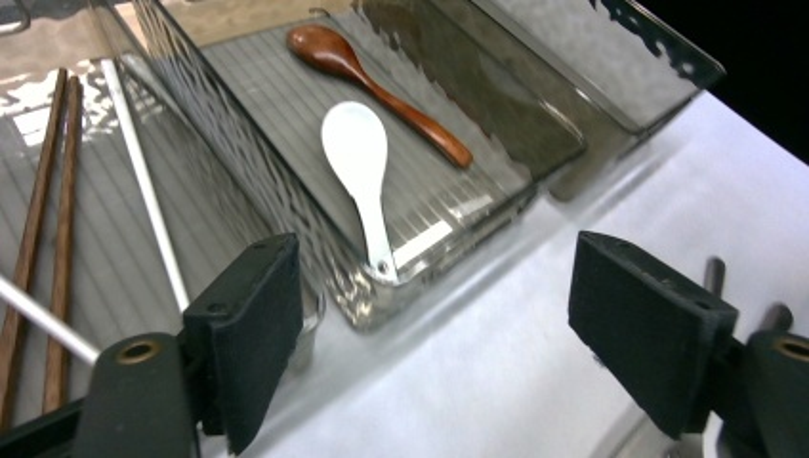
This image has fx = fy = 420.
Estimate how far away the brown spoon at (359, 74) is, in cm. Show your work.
Real size ≈ 16.1 cm
Edge pixels: (293, 28), (463, 145)
Size in the image = √((463 - 293)² + (145 - 28)²) = 206 px
Distance = focal length × real size / size in the image = 420 × 16.1 / 206 = 32.8 cm
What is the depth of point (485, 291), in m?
0.259
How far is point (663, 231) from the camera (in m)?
0.319
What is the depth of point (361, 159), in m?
0.265
